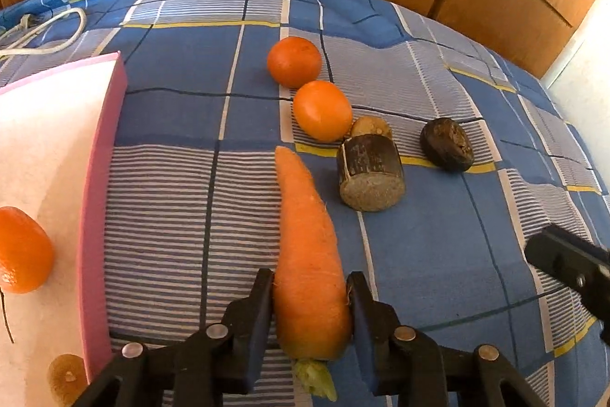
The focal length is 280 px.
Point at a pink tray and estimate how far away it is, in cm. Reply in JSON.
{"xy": [100, 168], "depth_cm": 11.1}
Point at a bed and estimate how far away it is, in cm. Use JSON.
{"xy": [426, 251], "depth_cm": 14.9}
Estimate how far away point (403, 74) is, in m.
0.240
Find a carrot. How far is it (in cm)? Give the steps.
Pixel: (307, 251)
Endpoints: (274, 276), (342, 270)
Apparent span = √((342 − 274)² + (276 − 270)²) = 68 px
Actual span ≈ 2.8 cm
Depth = focal length × actual span ÷ apparent span = 280 × 2.8 ÷ 68 = 11.5 cm
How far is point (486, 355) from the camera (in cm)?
6.2
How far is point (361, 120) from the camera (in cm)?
16.4
